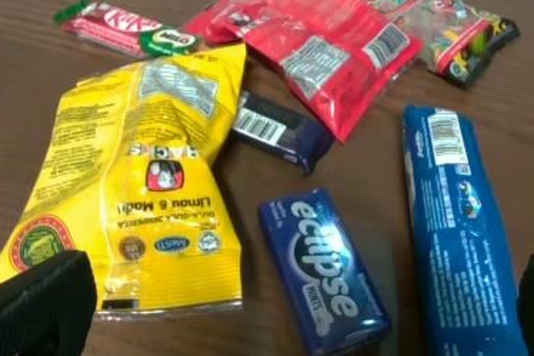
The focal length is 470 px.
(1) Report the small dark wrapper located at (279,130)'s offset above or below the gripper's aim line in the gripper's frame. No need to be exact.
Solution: Down by 6 centimetres
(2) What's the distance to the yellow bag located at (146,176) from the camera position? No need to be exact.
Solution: About 21 centimetres
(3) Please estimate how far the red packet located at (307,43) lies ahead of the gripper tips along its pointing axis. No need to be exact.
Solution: About 23 centimetres
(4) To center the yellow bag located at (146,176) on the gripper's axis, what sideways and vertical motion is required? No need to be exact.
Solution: Left by 7 centimetres / down by 5 centimetres
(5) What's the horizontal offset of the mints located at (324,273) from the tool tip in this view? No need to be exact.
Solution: Right by 1 centimetre
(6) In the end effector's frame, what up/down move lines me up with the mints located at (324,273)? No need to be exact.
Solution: Down by 9 centimetres
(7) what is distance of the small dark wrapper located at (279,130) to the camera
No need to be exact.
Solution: About 28 centimetres
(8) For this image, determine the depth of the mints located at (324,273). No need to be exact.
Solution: About 22 centimetres
